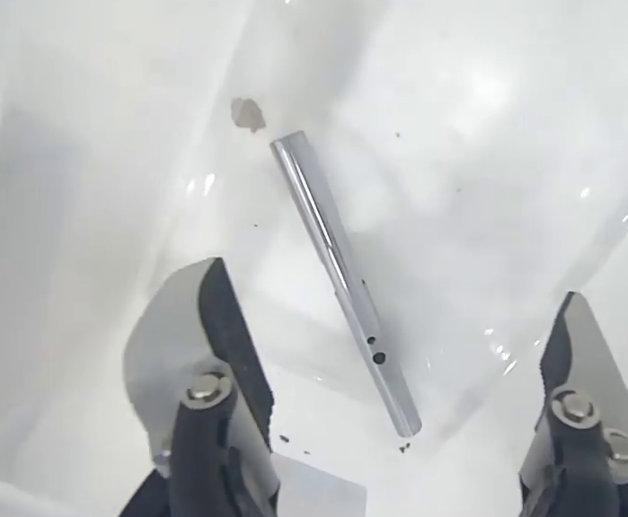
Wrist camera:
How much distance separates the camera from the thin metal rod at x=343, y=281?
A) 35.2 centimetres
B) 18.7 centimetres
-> B) 18.7 centimetres
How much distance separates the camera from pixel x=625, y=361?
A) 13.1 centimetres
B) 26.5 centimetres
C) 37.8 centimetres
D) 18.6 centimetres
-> D) 18.6 centimetres
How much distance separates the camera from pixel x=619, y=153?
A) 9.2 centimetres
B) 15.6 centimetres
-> B) 15.6 centimetres
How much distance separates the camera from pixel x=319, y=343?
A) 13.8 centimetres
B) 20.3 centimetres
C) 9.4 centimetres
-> B) 20.3 centimetres
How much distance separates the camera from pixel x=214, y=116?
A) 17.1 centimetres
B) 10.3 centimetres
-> A) 17.1 centimetres
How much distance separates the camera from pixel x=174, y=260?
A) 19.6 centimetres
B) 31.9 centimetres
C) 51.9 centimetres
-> A) 19.6 centimetres
